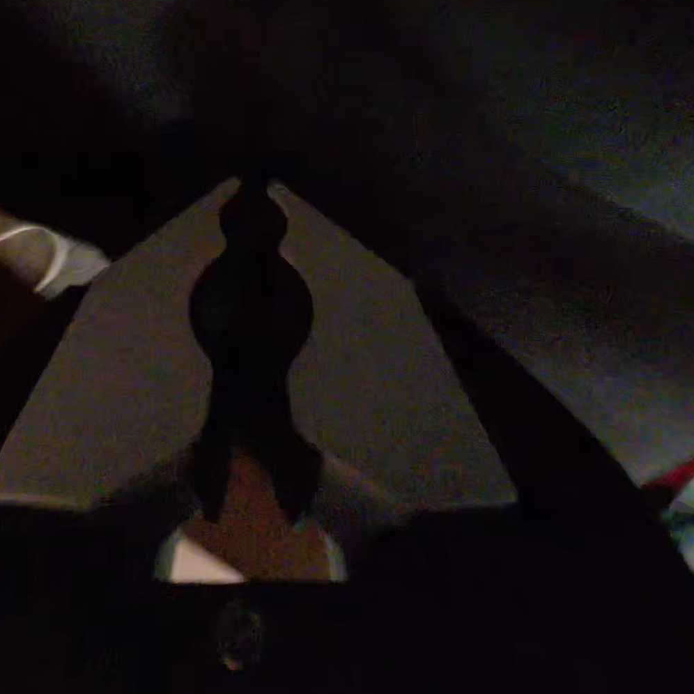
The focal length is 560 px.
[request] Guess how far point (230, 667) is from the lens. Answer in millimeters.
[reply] 53 mm
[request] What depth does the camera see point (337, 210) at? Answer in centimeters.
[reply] 13.6 cm
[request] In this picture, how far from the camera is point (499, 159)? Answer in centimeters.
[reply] 13.1 cm
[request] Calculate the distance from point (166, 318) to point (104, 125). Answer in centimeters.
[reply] 5.5 cm
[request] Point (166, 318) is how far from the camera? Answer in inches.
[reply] 3.5 in
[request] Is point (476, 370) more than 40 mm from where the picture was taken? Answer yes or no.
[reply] yes
